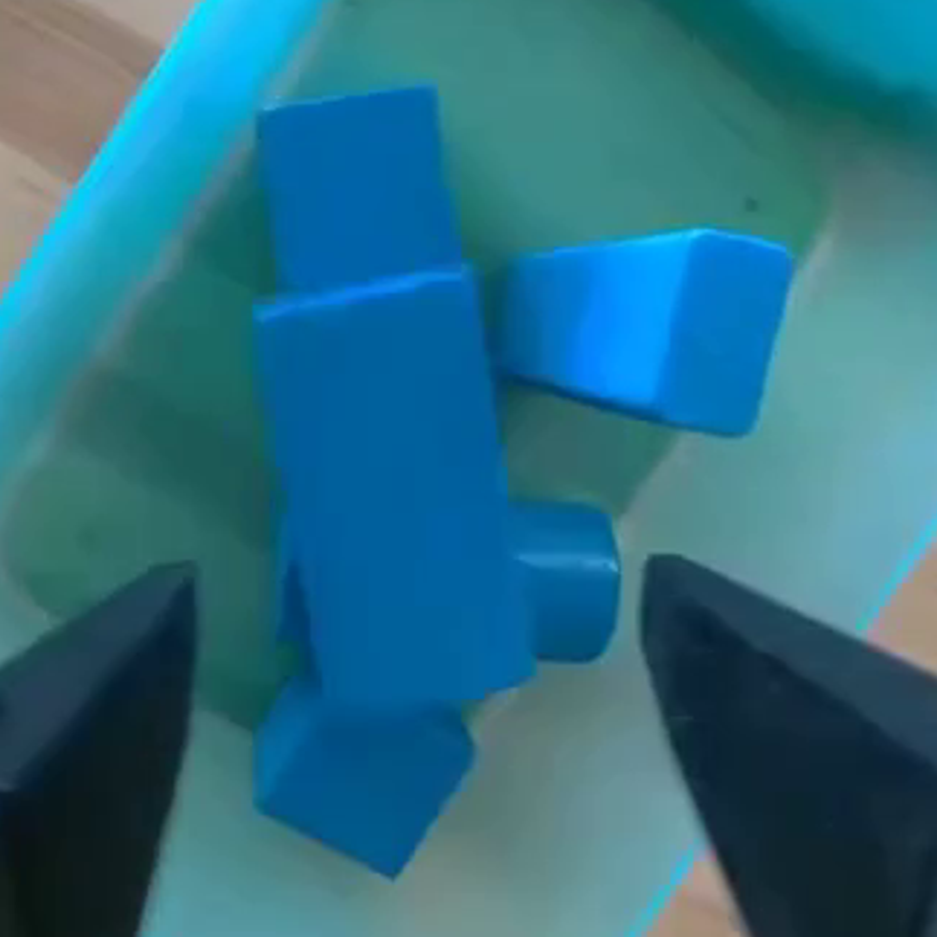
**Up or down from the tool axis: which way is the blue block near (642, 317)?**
up

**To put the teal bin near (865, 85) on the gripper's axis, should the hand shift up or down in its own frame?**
up

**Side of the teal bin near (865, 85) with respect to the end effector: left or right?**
right

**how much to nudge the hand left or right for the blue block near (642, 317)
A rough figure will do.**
right by 3 cm

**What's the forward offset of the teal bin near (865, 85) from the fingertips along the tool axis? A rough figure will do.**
10 cm

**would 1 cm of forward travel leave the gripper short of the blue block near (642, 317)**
yep

